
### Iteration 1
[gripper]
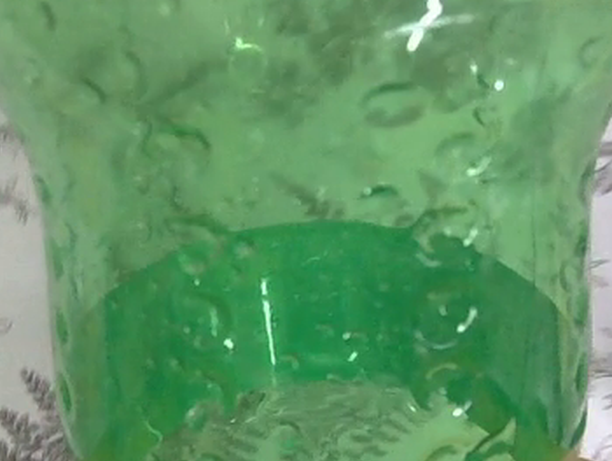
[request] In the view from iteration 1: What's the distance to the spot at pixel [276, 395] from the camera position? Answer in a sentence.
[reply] The spot at pixel [276, 395] sits about 0.045 meters away.
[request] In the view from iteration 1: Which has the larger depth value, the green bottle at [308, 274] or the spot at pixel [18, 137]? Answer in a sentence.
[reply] The spot at pixel [18, 137] is farther.

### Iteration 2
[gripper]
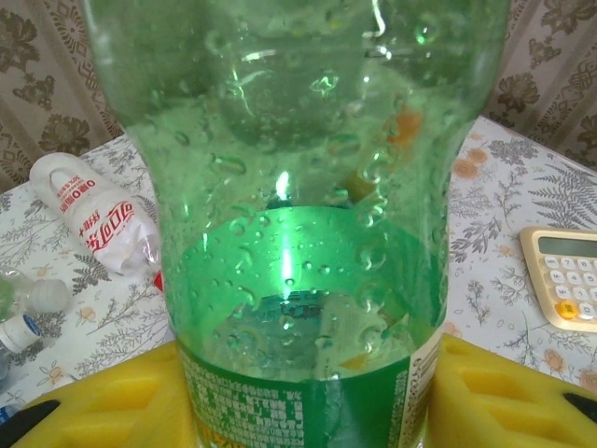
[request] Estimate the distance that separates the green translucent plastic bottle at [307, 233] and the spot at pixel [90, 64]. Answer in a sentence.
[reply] They're about 0.547 meters apart.
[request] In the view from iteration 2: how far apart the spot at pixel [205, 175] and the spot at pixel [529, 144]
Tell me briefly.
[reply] Approximately 0.644 meters.

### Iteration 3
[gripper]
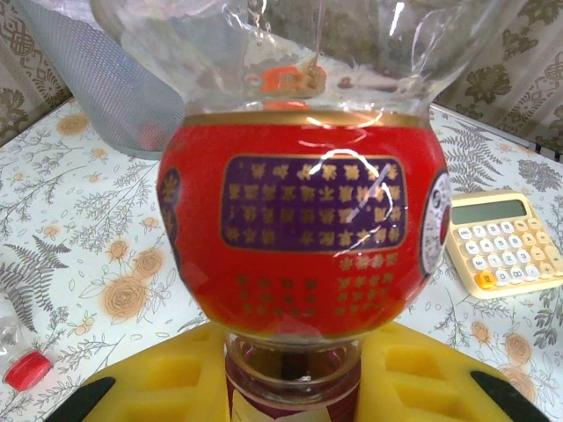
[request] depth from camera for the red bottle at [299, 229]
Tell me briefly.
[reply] Approximately 0.052 meters.
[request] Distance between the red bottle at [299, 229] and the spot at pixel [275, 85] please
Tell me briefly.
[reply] Looks like 0.024 meters.
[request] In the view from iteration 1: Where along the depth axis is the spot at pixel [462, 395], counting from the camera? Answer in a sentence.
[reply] It's 0.046 meters away.
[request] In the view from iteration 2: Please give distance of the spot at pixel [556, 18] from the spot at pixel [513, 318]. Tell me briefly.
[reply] 0.442 meters or so.
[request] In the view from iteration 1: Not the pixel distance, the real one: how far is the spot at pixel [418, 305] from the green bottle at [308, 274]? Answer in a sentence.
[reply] My estimate is 0.008 meters.
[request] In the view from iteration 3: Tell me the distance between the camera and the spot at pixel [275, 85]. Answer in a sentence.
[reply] Its depth is about 0.056 meters.
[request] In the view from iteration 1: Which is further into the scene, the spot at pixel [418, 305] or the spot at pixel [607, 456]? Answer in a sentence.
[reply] The farther one is the spot at pixel [607, 456].
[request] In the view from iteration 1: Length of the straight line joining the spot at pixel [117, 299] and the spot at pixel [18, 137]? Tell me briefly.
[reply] 0.136 meters
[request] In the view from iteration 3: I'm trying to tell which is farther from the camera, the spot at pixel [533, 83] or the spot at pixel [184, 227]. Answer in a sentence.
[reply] The spot at pixel [533, 83] is deeper.
